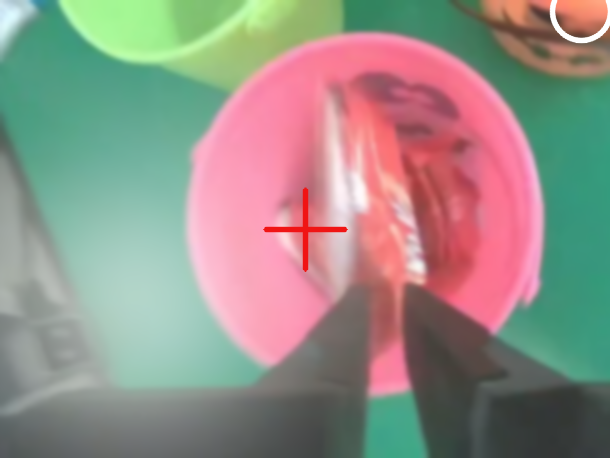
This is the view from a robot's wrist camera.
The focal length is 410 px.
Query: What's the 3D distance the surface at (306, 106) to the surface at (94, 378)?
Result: around 29.7 centimeters
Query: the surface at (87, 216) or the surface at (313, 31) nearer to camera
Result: the surface at (313, 31)
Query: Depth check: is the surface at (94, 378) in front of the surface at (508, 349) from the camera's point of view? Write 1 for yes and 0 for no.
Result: 0
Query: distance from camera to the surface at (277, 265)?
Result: around 23.7 centimeters
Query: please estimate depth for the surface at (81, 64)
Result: around 39.0 centimeters
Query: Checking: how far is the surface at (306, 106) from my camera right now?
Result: around 20.8 centimeters
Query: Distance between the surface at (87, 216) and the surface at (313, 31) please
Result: around 26.3 centimeters
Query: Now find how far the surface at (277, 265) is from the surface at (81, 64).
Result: around 29.0 centimeters
